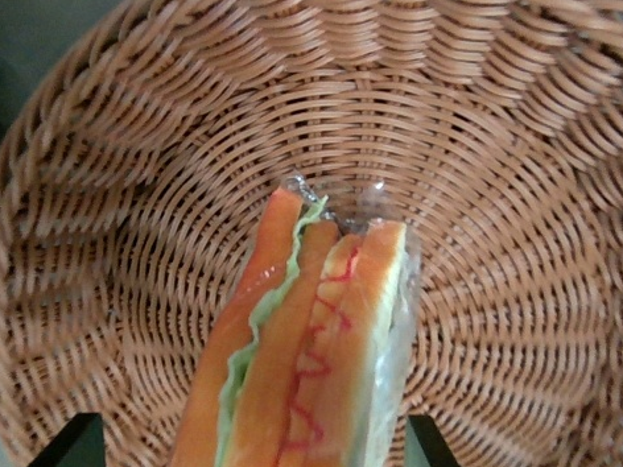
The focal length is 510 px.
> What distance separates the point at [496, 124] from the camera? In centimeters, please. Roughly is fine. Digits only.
20
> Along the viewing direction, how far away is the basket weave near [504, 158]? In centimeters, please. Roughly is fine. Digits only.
20
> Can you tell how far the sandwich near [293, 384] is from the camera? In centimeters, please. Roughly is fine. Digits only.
13
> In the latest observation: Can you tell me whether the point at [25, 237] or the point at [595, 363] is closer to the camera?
point at [25, 237]
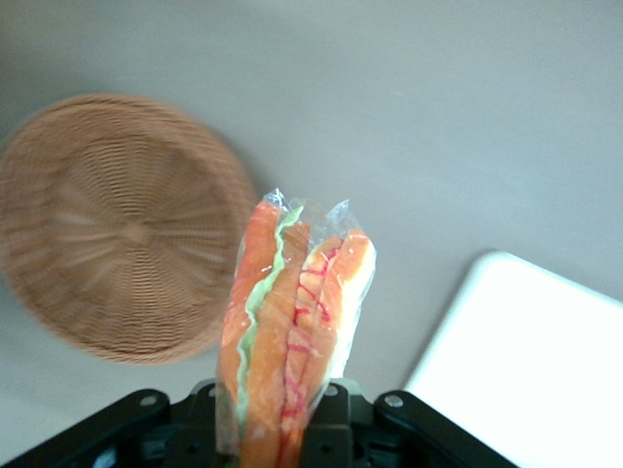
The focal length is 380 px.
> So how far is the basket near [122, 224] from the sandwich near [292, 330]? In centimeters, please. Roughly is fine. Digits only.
40
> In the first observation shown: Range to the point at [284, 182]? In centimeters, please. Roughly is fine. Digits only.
21
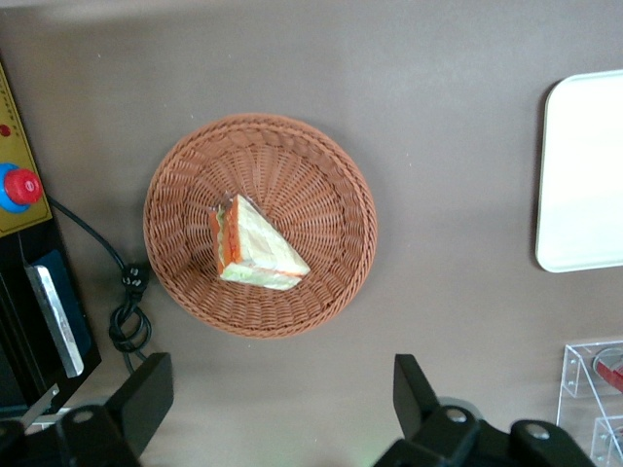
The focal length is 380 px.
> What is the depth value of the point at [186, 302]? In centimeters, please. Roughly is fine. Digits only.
50
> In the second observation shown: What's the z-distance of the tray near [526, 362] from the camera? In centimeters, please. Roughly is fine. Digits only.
48
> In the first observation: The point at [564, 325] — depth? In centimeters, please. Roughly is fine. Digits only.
21
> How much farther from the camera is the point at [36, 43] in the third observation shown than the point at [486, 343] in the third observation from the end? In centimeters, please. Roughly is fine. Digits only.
24
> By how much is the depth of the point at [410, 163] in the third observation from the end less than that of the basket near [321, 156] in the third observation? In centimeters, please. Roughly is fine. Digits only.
26
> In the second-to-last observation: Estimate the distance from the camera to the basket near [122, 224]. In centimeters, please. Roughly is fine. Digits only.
44
